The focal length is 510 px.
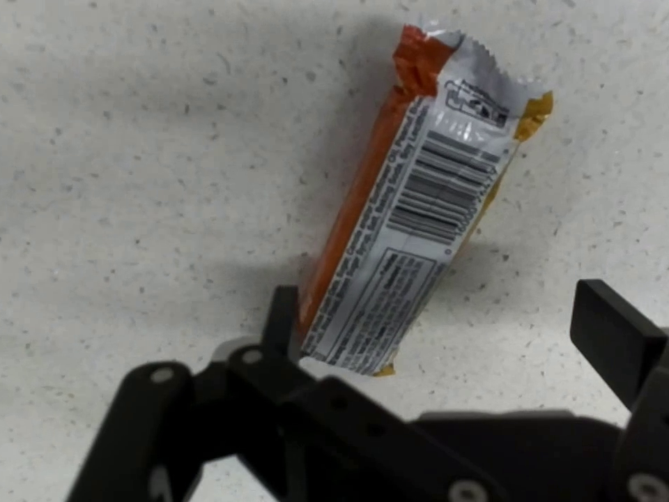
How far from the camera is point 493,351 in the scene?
211mm

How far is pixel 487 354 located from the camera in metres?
0.212

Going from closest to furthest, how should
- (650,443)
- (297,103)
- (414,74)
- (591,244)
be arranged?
1. (650,443)
2. (414,74)
3. (297,103)
4. (591,244)

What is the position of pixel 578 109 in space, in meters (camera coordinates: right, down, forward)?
(0.078, -0.045, 0.162)

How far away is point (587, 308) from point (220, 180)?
124 mm

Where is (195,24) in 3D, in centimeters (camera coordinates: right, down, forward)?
(-4.1, -6.7, 15.2)

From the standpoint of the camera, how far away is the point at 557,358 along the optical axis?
212 millimetres

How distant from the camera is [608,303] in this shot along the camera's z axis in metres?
0.137

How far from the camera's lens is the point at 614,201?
177 mm

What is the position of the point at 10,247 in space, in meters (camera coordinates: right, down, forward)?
(-0.120, -0.001, 0.190)

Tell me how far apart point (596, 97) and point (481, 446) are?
0.408 ft

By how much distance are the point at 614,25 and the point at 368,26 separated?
0.073 meters

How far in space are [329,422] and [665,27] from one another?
0.152 metres

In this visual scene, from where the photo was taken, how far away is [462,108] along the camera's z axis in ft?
0.463

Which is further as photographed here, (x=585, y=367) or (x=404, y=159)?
(x=585, y=367)

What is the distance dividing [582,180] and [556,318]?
59 mm

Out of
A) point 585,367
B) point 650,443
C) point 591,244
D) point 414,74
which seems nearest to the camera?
point 650,443

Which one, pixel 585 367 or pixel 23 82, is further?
pixel 585 367

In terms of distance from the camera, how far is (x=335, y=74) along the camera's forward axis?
0.158 meters

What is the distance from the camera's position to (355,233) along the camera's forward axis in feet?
0.516

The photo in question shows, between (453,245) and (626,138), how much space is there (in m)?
0.069

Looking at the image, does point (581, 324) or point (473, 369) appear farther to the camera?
point (473, 369)

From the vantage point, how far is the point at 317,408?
0.088 meters
